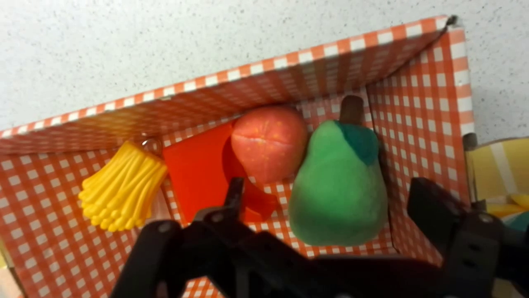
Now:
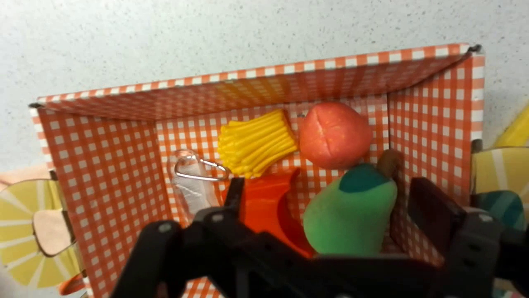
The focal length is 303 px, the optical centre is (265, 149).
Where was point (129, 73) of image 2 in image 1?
[108, 73]
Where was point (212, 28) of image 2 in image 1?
[206, 33]
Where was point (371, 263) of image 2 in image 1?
on the gripper
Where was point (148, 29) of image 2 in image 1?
[132, 25]
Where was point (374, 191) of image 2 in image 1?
moved
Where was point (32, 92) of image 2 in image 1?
out of view
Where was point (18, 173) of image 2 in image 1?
out of view
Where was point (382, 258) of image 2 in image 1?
on the gripper
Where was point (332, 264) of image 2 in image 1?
on the gripper
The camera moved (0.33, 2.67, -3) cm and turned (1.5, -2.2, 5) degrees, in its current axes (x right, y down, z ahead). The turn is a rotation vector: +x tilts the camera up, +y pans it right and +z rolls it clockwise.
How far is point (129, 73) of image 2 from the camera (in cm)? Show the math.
In image 1: (108, 73)
Lens distortion: small
With the camera's turn undone = (108, 73) rotated by (-1.5, 2.2, -5) degrees = (118, 96)
Parallax in y = 96 - 73 = 23 px
Pixels from centre = 96 - 149 = -53 px
Depth = (focal length · move down - pixels from centre · move ahead) / parallax = (303 · 2.67 - (-53) · (-3)) / 23 = (809.01 - 159) / 23 = 650.01 / 23 = 28.3 cm
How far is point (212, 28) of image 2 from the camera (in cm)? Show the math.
In image 1: (206, 33)
Lens distortion: small
With the camera's turn undone = (206, 33) rotated by (-1.5, 2.2, -5) degrees = (209, 48)
Parallax in y = 48 - 28 = 20 px
Pixels from centre = 48 - 149 = -101 px
Depth = (focal length · move down - pixels from centre · move ahead) / parallax = (303 · 2.67 - (-101) · (-3)) / 20 = (809.01 - 303) / 20 = 506.01 / 20 = 25.3 cm
